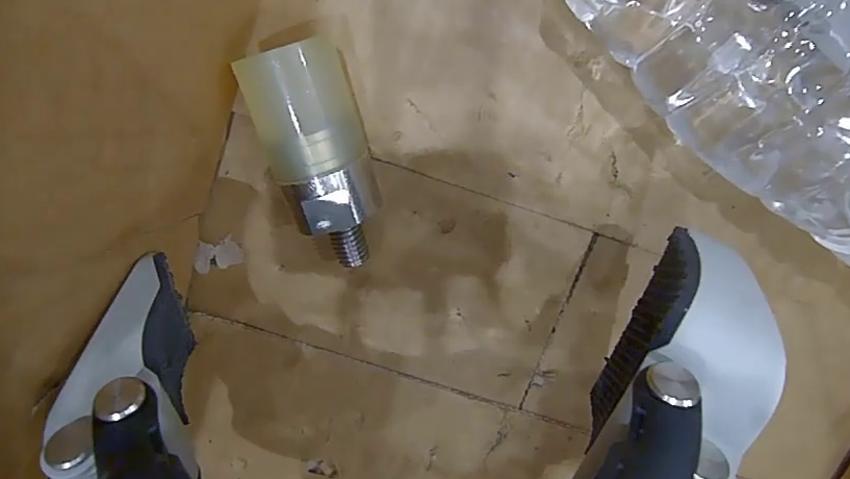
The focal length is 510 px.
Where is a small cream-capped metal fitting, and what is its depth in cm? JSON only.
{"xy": [311, 148], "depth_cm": 12.2}
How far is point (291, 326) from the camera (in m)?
0.153
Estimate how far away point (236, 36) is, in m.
0.127
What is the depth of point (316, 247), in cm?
14.7
